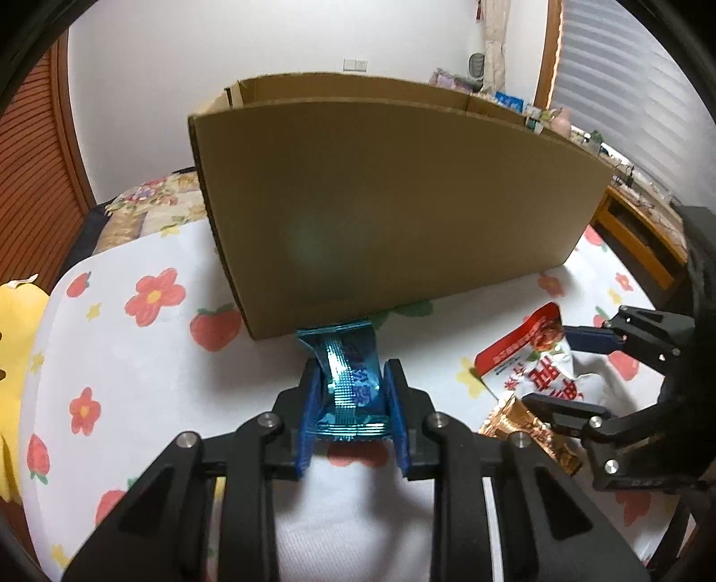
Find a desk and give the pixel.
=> (134, 366)
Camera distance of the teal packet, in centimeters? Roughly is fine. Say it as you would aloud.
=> eleven centimetres
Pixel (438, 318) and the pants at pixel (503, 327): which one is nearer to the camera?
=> not in frame
